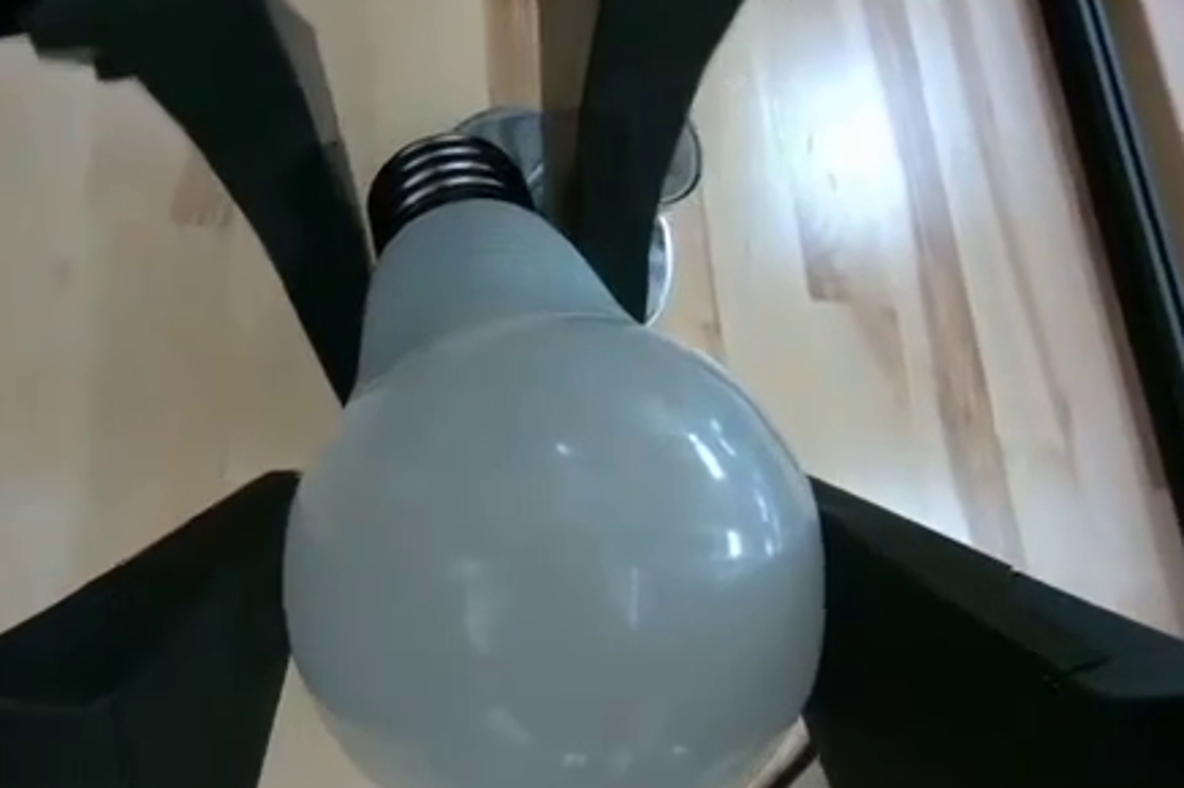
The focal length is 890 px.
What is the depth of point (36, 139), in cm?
27.1
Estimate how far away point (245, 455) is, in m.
0.266
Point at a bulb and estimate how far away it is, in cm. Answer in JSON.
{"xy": [555, 547], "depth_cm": 7.7}
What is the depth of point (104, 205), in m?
0.273
